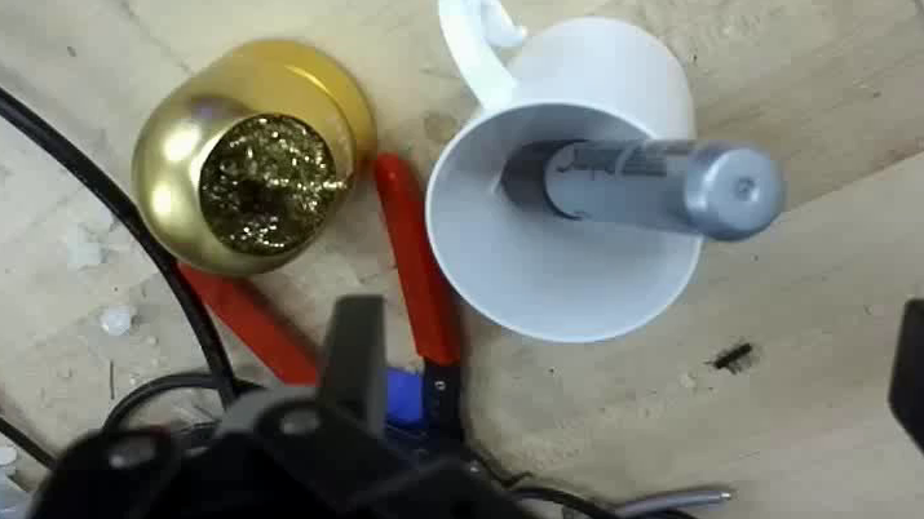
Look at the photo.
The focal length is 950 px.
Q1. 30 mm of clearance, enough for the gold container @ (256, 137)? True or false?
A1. False

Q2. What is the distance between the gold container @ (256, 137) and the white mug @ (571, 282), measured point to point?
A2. 105 mm

